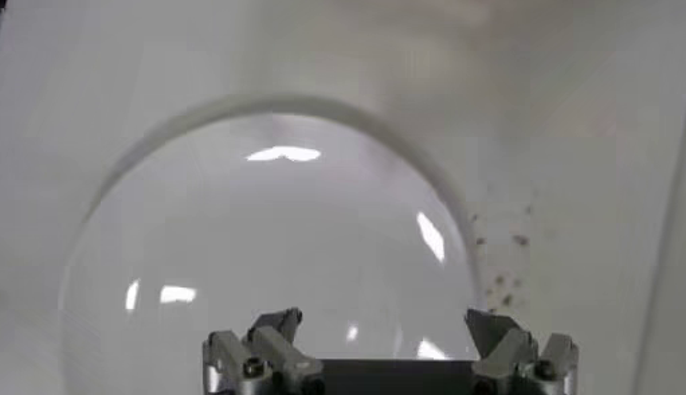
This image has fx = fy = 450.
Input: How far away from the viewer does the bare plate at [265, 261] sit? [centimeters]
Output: roughly 35.7 centimeters
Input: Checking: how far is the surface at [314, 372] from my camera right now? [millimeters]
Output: roughly 145 millimeters
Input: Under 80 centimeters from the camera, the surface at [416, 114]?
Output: yes
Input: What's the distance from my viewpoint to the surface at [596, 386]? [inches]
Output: roughly 15.6 inches
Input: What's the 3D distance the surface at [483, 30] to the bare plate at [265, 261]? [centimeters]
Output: roughly 27.3 centimeters
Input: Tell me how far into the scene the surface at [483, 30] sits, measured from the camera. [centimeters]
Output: roughly 39.0 centimeters
